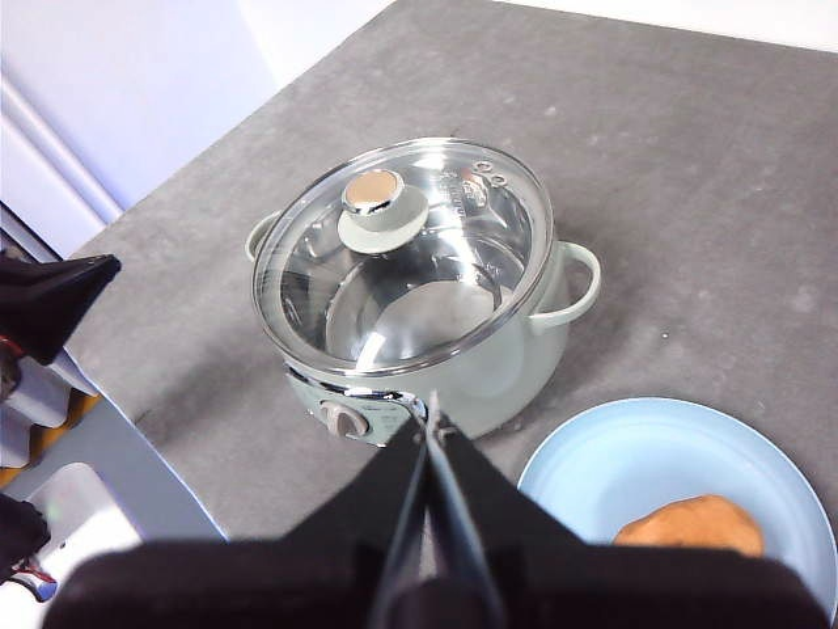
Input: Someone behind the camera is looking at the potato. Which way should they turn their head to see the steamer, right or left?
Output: Left
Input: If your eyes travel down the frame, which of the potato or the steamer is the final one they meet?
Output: The potato
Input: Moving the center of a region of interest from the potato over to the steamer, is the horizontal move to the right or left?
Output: Left
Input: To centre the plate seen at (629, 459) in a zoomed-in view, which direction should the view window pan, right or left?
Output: Right
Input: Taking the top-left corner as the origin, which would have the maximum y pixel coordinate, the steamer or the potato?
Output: The potato
